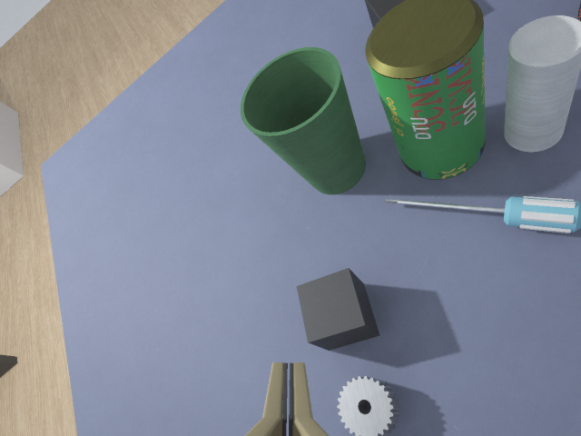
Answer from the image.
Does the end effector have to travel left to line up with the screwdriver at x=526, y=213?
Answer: no
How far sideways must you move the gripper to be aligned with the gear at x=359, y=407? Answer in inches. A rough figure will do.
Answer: Probably 2 in right.
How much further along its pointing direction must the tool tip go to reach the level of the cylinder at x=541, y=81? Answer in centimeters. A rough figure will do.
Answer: 12 cm in the pointing direction.
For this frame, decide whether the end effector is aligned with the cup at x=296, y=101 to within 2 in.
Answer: no
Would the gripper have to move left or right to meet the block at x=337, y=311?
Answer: The answer is right.
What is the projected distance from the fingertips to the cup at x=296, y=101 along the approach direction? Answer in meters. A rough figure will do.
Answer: Roughly 0.21 m ahead of the tips.
